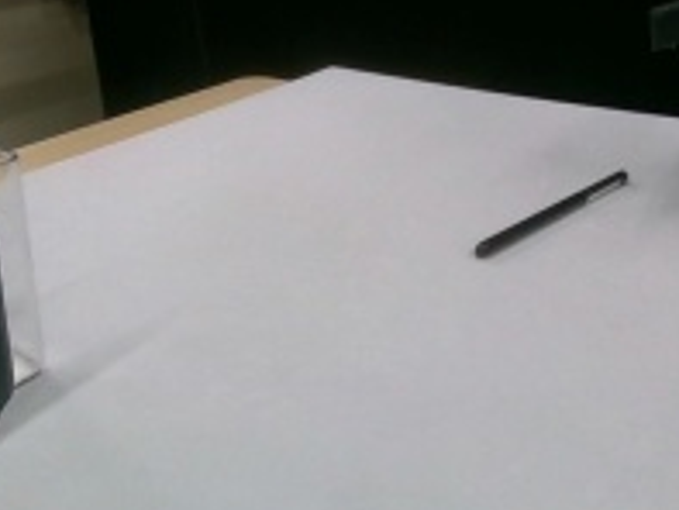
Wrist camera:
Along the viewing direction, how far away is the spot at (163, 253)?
Approximately 37 cm
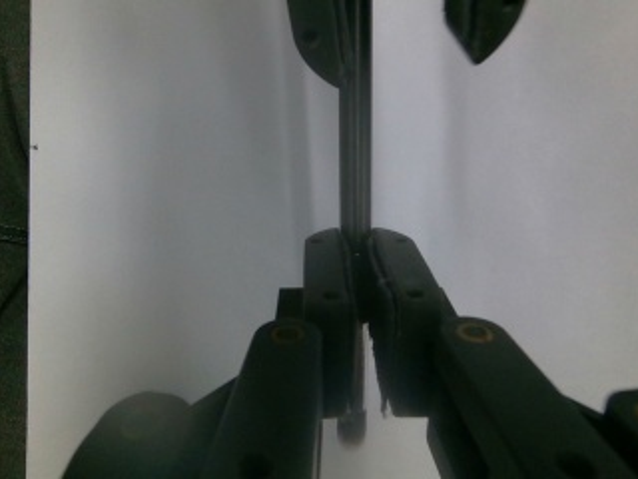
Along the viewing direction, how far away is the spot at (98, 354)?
Approximately 17 cm
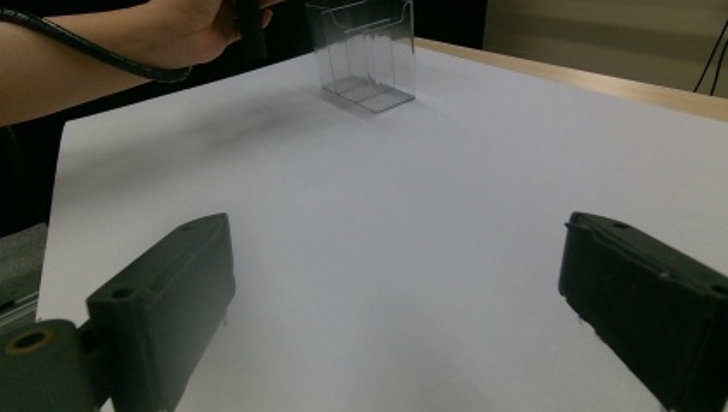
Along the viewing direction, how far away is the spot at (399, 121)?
Approximately 38 cm
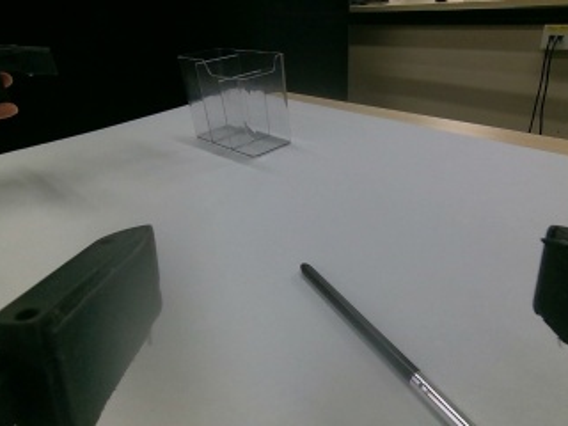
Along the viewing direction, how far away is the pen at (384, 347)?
Approximately 19 cm
